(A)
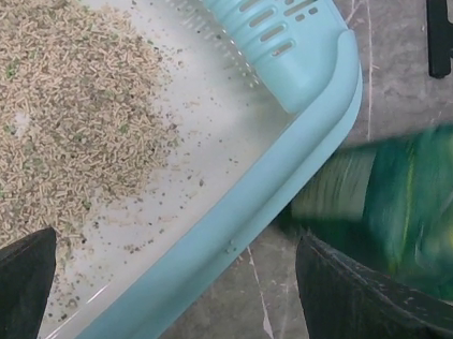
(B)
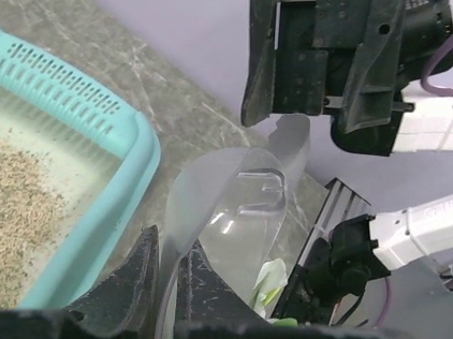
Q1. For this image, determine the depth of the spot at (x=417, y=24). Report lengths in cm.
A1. 35.4

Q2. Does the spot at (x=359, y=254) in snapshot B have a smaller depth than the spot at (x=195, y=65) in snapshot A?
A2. no

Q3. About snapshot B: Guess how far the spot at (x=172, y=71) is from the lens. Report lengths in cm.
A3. 86.3

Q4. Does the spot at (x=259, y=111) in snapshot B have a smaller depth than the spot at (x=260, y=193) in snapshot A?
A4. no

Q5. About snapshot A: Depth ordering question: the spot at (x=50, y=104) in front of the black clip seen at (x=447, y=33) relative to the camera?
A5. yes

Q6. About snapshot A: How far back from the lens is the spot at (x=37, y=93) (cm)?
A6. 32.4

